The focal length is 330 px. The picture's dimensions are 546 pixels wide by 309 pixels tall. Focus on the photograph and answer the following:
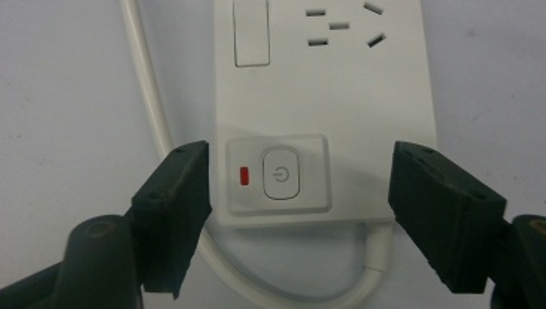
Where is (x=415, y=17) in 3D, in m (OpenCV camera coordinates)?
(0.056, -0.054, 0.126)

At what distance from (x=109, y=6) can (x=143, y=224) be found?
5.35 inches

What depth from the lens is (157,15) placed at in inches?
6.09

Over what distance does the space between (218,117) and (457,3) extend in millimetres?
126

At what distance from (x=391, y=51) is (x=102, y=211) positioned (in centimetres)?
14.0

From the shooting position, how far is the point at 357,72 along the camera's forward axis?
0.124 metres

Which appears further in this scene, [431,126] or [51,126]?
[51,126]

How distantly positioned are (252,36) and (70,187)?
0.106 m

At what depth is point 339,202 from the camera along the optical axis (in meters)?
0.119

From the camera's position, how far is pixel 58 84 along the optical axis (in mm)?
152

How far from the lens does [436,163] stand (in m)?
0.082

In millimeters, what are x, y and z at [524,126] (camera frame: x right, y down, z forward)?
(113, -13, 145)

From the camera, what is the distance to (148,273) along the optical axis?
0.068 m

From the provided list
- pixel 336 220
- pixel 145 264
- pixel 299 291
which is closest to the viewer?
pixel 145 264

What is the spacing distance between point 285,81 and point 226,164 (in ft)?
0.129

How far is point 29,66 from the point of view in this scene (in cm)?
15.4

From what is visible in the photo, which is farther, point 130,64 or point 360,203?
point 130,64

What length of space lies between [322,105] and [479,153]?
7.8 centimetres

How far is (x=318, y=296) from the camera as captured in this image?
0.139 meters

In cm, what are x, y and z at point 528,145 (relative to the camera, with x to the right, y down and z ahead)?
(11.4, -0.4, 14.4)

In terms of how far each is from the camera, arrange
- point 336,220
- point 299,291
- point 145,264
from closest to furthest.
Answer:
1. point 145,264
2. point 336,220
3. point 299,291

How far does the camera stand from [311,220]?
0.391ft

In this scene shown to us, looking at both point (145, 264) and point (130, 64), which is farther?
point (130, 64)
